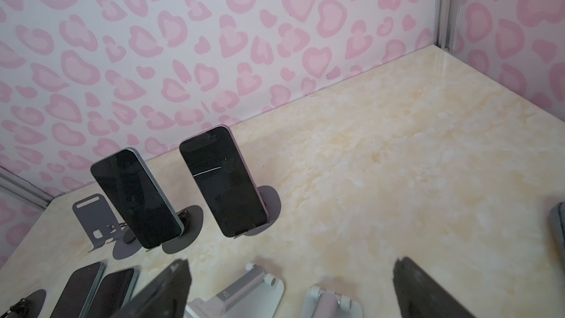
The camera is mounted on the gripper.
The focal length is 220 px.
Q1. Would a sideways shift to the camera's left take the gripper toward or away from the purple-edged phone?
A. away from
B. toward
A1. B.

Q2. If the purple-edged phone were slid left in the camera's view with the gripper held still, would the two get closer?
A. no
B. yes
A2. A.

